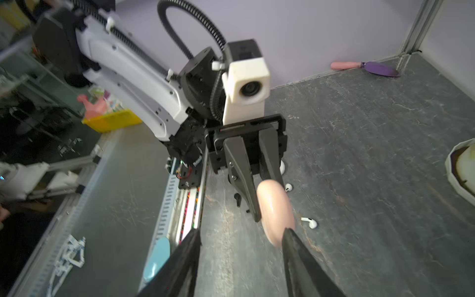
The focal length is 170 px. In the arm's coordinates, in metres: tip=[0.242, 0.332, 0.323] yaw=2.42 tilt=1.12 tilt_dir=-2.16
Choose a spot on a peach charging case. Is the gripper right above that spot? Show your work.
Peach charging case: pixel (274, 210)
Going straight down, the gripper lands at: (279, 263)
Offset right in the image ≈ 0.020 m, ignoring height (the point only appears left of the landing spot because of the viewpoint)
Offset up in the image ≈ 0.021 m
Image right, in the arm's axes = (cos(yaw), sin(yaw)) = (cos(2.42), sin(2.42)) = (-0.751, 0.661)
Image up, in the arm's axes = (-sin(yaw), cos(yaw)) = (-0.661, -0.751)
Move = offset right · image right + offset up · image up = 0.020 · (-0.751, 0.661) + 0.021 · (-0.661, -0.751) = (-0.029, -0.003) m
New position = tip + move = (0.242, 0.332) + (-0.029, -0.003) = (0.213, 0.329) m
Distance to move = √((-0.029)² + (-0.003)²) = 0.029 m
Lined up (within 0.02 m)? 0.029 ≥ 0.02, so no
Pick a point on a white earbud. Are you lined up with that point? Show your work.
White earbud: pixel (311, 222)
Going straight down, the gripper lands at: (279, 263)
Offset right in the image ≈ 0.078 m
Offset up in the image ≈ 0.067 m
Image right, in the arm's axes = (cos(yaw), sin(yaw)) = (cos(2.42), sin(2.42)) = (-0.751, 0.661)
Image up, in the arm's axes = (-sin(yaw), cos(yaw)) = (-0.661, -0.751)
Move = offset right · image right + offset up · image up = 0.078 · (-0.751, 0.661) + 0.067 · (-0.661, -0.751) = (-0.103, 0.001) m
New position = tip + move = (0.242, 0.332) + (-0.103, 0.001) = (0.139, 0.333) m
Distance to move = √((-0.103)² + 0.001²) = 0.103 m
Lined up (within 0.02 m)? 0.103 ≥ 0.02, so no
